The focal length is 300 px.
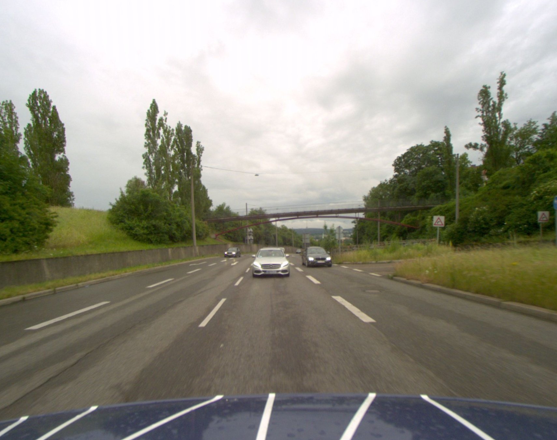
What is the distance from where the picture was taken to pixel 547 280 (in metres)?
6.60

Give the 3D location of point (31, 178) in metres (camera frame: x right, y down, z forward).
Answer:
(-11.87, -1.91, 14.19)

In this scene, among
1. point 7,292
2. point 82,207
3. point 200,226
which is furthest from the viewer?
point 200,226

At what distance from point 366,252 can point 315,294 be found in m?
15.2

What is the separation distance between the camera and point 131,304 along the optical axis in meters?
8.72

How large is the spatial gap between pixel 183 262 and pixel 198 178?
27.1 m

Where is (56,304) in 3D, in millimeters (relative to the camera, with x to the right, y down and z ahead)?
(-7119, 2717, 9146)

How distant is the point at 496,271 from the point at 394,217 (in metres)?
70.1

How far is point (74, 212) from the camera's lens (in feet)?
93.7

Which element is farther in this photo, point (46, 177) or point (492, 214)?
point (46, 177)

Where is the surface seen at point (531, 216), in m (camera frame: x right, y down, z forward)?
(23.03, -0.24, 27.74)

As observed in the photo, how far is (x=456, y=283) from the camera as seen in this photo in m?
8.69

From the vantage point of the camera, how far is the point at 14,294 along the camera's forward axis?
9535 millimetres

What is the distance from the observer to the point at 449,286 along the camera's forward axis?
9.05 m

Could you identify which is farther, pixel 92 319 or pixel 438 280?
pixel 438 280

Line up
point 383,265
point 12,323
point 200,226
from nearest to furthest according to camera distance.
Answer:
point 12,323, point 383,265, point 200,226

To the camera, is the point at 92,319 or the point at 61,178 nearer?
the point at 92,319

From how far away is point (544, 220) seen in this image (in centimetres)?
2490

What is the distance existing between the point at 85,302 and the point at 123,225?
56.7 ft

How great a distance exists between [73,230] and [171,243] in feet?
34.5

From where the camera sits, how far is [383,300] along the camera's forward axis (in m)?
8.41

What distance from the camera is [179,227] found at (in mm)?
32418

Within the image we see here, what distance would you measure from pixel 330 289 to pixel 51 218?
14396mm
